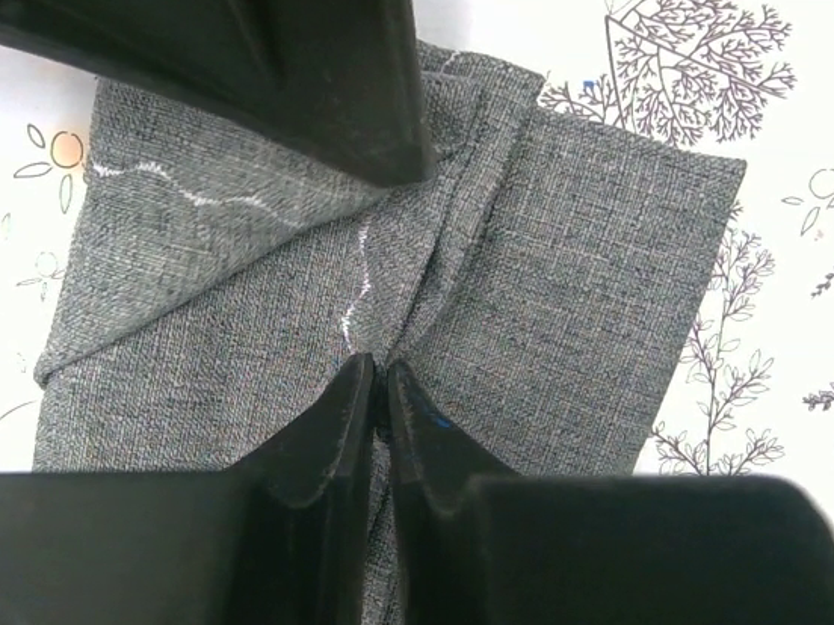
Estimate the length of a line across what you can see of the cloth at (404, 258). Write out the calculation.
Real size ~ 15.8 cm
Endpoints: (72, 255), (711, 261)
Apparent size = sqrt((711 - 72)**2 + (261 - 255)**2) = 639 px
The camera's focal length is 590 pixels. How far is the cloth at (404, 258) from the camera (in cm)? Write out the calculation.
Distance from the camera = focal length * real size / apparent size = 590 * 15.8 / 639 = 14.6 cm
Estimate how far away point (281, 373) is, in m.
0.152
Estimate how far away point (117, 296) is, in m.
0.143
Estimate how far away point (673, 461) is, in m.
0.157
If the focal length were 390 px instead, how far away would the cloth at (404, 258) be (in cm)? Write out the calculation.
Distance from the camera = focal length * real size / apparent size = 390 * 15.8 / 639 = 9.6 cm
